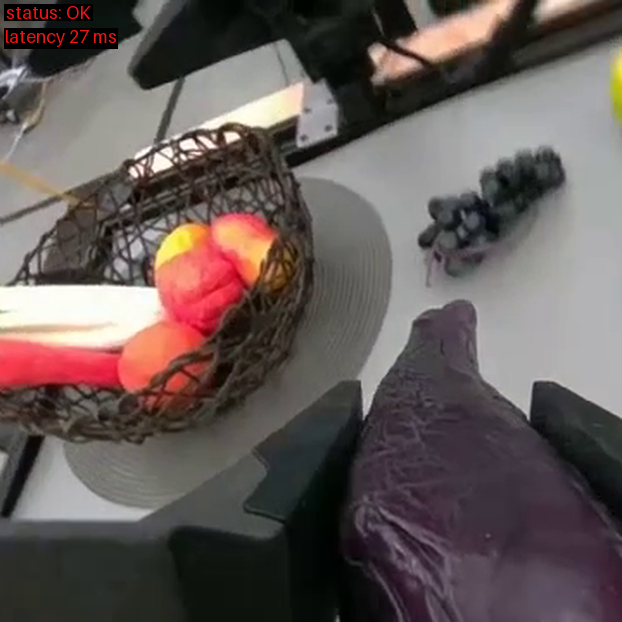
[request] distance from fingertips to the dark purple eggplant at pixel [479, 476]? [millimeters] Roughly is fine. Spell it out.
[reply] Thirty-eight millimetres.
